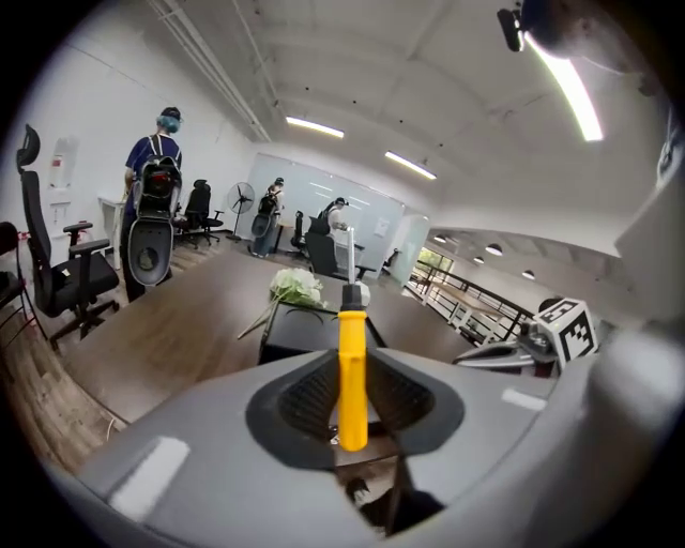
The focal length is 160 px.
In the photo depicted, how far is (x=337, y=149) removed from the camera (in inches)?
137.98

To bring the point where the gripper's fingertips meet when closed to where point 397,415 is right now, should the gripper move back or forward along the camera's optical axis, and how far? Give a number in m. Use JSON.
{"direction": "back", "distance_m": 0.042}

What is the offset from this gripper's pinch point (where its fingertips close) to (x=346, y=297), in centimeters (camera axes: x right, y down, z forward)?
(-0.6, -3.4, 1.6)

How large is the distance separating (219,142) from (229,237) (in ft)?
6.878

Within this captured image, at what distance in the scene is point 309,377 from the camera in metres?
0.077

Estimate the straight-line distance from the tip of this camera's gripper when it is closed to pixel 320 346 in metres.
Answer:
0.188

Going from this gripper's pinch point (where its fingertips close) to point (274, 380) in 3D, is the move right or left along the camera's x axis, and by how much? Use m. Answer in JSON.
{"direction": "left", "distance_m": 0.039}

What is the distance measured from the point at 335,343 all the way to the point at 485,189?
3.964 m

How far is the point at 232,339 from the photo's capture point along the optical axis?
282mm

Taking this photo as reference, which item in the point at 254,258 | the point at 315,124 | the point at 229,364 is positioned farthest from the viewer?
the point at 315,124

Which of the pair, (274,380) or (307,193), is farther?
(307,193)

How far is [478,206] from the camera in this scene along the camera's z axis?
2.551 meters

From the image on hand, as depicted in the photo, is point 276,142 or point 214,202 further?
point 276,142

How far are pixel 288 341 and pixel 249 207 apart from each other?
432.6 cm

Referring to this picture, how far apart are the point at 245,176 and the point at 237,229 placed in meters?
1.488

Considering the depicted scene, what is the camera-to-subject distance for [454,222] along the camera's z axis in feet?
10.782

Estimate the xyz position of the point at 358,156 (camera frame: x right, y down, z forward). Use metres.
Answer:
(0.364, -2.951, 3.580)

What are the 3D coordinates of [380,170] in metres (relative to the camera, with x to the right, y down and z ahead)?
(0.950, -2.634, 3.706)

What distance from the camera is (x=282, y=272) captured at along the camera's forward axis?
0.509 metres

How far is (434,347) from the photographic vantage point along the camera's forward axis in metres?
0.500

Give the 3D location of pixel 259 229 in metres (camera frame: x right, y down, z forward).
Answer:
(-1.583, -0.805, 2.773)

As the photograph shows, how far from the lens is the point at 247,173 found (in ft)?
11.564

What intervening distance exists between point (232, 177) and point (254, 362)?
4.502m

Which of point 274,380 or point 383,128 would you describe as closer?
point 274,380

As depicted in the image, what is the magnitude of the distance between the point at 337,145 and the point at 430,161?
2306 millimetres

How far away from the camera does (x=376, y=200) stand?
3.903 m

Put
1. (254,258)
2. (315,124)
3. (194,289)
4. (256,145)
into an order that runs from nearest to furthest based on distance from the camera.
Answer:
(194,289) < (254,258) < (315,124) < (256,145)
